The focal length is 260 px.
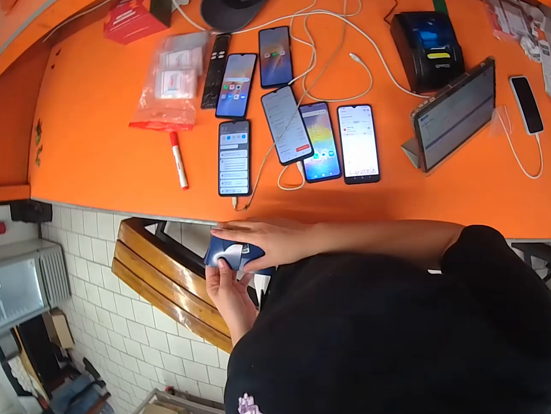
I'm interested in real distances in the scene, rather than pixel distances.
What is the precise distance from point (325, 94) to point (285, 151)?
0.15 m

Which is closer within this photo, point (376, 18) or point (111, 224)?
point (376, 18)

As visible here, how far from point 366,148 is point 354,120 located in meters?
0.06

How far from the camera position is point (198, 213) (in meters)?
0.58

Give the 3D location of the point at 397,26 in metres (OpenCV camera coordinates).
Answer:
(0.249, -0.388, 0.418)

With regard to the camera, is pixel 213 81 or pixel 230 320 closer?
pixel 230 320

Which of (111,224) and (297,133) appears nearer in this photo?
(297,133)

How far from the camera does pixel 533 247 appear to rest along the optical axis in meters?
0.91

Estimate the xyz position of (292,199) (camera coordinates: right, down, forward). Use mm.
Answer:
(34, -14, 534)

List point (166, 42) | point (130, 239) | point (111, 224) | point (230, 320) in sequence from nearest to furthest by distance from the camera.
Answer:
point (230, 320) → point (166, 42) → point (130, 239) → point (111, 224)

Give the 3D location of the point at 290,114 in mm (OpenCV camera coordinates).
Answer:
(28, -188, 516)

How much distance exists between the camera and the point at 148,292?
101.2 cm

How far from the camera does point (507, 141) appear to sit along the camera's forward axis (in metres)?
0.43

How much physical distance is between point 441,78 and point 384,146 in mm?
198

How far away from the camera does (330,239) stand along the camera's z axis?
38.6 cm

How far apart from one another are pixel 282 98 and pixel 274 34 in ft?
0.58

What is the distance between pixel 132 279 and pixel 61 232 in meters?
1.14

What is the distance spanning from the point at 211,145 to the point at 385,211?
1.307 ft

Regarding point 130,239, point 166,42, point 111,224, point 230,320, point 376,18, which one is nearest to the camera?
point 230,320

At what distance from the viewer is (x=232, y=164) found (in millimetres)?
555

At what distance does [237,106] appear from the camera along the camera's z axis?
547 mm

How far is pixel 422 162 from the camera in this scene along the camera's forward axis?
17.80 inches

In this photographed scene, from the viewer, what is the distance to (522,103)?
1.307 ft
